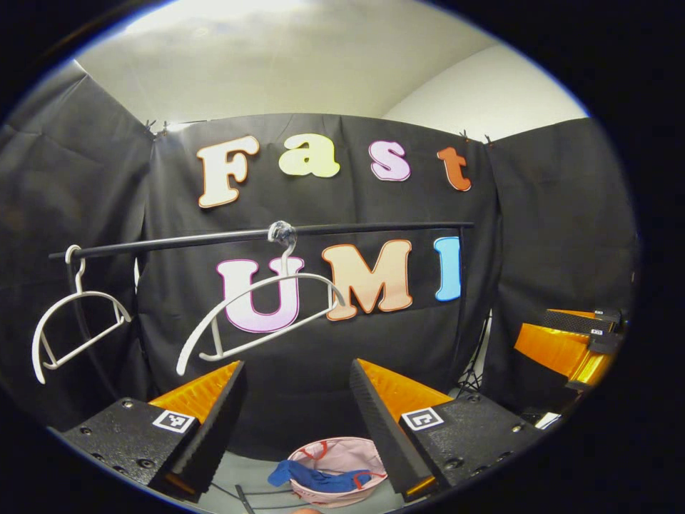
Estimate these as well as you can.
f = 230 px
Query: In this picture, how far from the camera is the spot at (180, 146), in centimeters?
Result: ~49.0 cm
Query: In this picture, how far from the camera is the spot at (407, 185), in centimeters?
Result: ~63.8 cm
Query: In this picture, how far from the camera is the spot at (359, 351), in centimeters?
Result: ~56.4 cm
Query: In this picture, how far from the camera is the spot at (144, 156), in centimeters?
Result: ~43.0 cm
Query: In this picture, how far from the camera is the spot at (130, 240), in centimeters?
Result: ~41.5 cm
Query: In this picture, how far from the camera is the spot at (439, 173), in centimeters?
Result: ~65.3 cm
